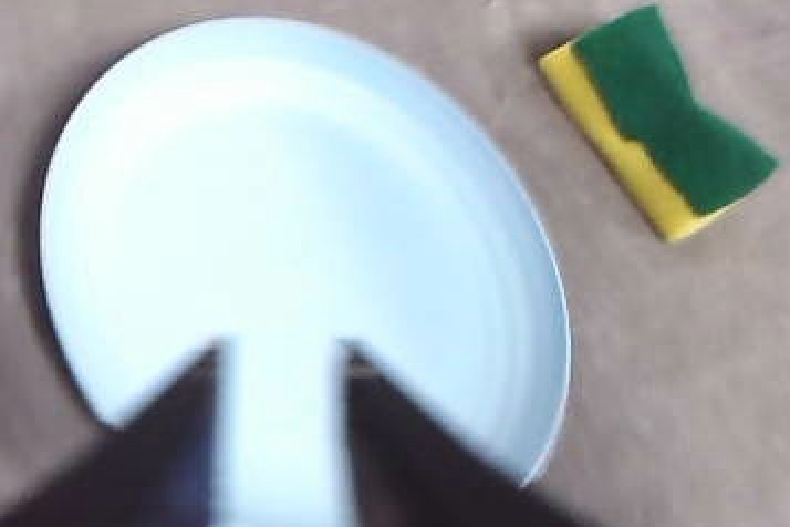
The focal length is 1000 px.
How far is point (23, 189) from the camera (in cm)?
34.4
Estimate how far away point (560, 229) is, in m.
0.44
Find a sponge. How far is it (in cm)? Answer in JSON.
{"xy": [687, 167], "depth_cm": 44.4}
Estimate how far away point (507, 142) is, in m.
0.46
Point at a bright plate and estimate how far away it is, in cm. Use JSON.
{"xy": [268, 189], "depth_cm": 38.0}
